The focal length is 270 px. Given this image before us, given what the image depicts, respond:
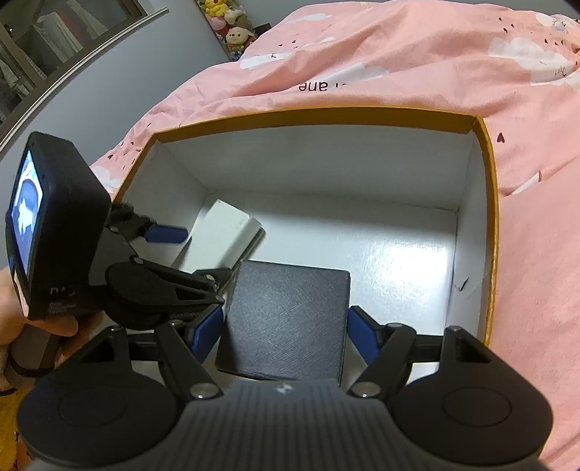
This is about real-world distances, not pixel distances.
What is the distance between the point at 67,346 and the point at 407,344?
0.204 meters

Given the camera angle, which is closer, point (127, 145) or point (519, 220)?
point (519, 220)

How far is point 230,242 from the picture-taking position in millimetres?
256

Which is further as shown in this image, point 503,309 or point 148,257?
point 148,257

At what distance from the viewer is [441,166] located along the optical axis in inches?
6.90

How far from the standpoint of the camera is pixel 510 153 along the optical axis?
0.688ft

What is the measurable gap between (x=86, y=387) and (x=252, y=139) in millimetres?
210

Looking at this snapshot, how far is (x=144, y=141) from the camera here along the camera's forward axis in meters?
0.504

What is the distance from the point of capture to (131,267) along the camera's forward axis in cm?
16.0

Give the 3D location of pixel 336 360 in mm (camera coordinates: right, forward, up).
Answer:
(22, 119, -59)

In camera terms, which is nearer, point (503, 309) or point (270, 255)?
point (503, 309)

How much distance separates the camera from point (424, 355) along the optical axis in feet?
0.262

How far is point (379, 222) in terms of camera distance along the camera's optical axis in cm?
24.1

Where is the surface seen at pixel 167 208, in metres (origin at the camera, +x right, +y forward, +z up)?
(-0.137, 0.287, 0.031)

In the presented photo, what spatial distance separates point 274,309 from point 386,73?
1.237 feet

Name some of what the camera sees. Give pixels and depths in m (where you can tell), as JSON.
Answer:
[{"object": "box floor", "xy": [405, 262], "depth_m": 0.217}, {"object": "window", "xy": [40, 45]}, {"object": "black textured box", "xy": [290, 321], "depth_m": 0.132}, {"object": "pink bedspread", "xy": [419, 59], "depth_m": 0.317}]

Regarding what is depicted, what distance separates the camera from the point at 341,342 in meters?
0.124

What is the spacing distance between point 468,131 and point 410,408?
0.525 feet
